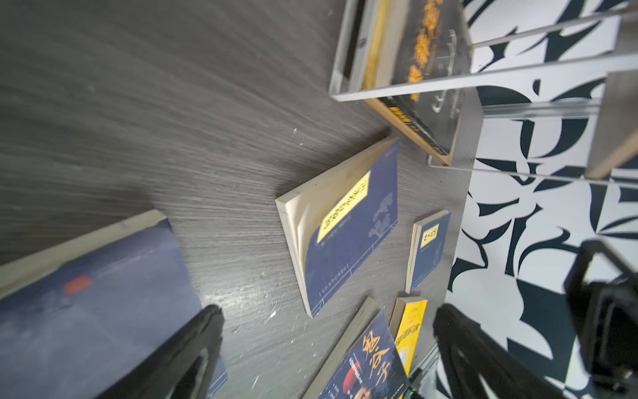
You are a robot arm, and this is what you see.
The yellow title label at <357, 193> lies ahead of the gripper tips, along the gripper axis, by 150 mm.
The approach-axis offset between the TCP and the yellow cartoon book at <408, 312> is 219 mm.
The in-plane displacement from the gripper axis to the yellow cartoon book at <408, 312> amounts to 159 mm right and 295 mm down.
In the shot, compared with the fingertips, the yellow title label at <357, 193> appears higher.
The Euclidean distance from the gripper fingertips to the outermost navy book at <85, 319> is 105 mm.
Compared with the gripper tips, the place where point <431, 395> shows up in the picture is lower.
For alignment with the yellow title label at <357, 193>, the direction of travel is right.
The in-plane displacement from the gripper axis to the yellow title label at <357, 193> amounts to 35 mm right and 21 mm down.
